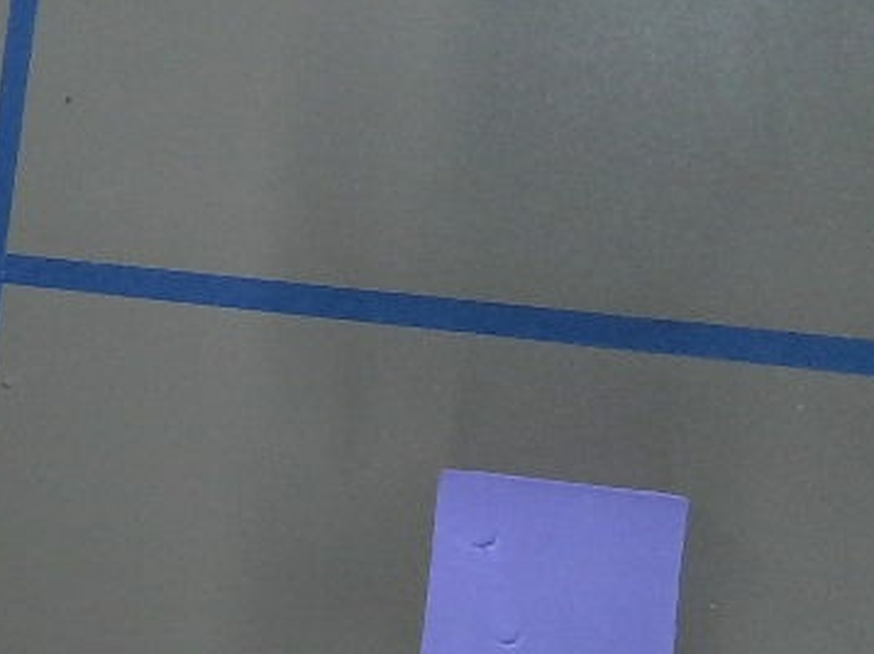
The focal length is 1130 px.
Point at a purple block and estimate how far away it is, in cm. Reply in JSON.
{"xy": [550, 616], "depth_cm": 27.8}
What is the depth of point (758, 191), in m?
0.326
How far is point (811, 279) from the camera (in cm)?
32.3
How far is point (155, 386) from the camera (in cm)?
36.4
